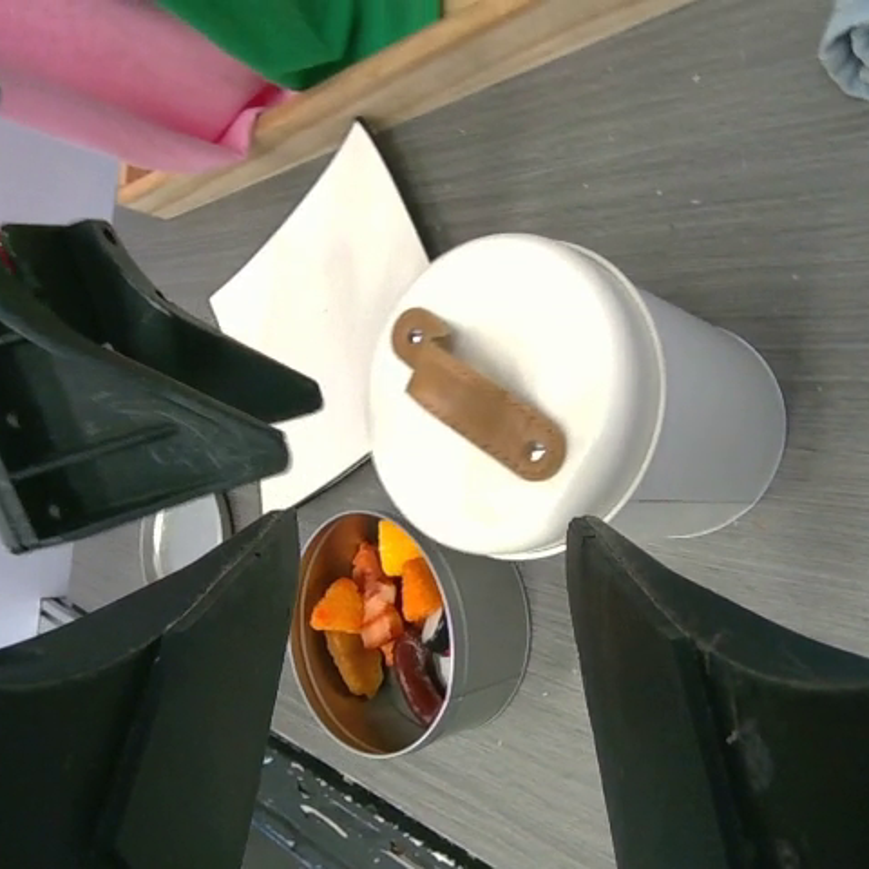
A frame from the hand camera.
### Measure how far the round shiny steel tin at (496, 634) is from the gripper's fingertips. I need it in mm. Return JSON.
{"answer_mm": 239}

